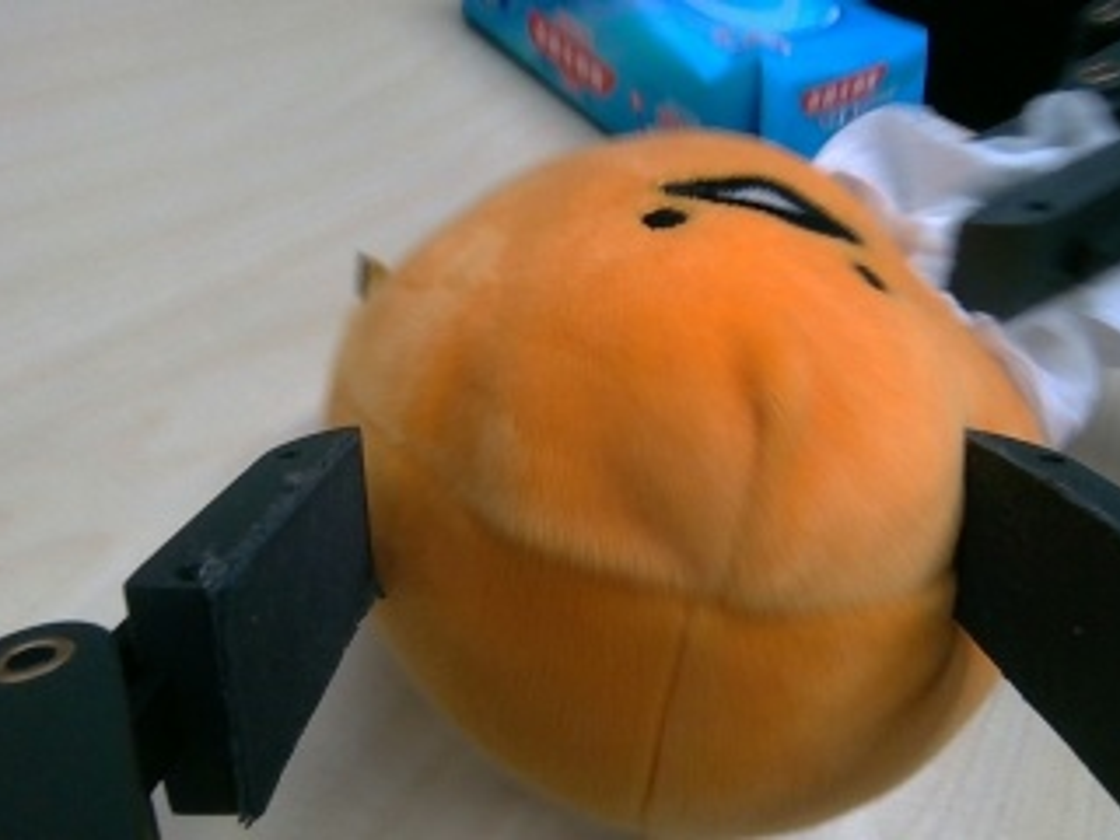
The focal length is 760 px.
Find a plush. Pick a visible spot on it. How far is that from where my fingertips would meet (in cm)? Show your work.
Where the fingertips would meet: pixel (656, 464), depth ~ 11.2 cm
Plush: pixel (666, 386), depth ~ 9.5 cm
Ahead = object depth - fingertip depth = 9.5 - 11.2 = -1.7 cm
Right of the fingertips ~ 0.0 cm
Down from the fingertips ~ -1.1 cm
Total distance = sqrt(ahead**2 + right**2 + down**2) = sqrt((-1.7)**2 + 0.0**2 + (-1.1)**2) = 2.0 cm
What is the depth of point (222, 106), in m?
0.281
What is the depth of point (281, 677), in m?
0.071
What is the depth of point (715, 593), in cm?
9.2
